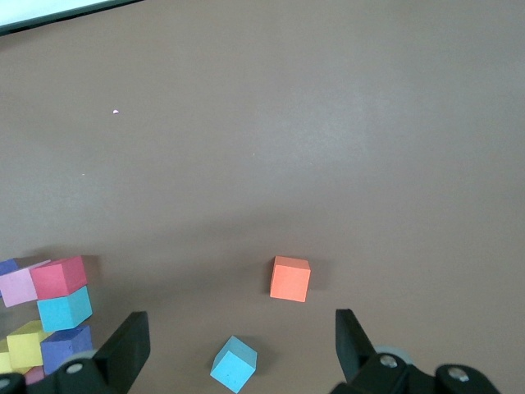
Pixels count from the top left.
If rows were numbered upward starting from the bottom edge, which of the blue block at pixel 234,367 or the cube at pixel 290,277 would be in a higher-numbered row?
the cube

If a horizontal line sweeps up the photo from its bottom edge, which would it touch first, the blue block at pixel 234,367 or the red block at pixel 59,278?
the blue block

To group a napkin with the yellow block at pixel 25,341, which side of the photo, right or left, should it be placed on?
left

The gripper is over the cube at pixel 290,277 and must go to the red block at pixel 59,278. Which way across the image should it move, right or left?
left

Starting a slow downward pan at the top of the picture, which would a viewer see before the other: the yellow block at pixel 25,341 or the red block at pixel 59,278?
the red block

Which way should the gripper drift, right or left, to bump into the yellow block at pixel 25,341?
left

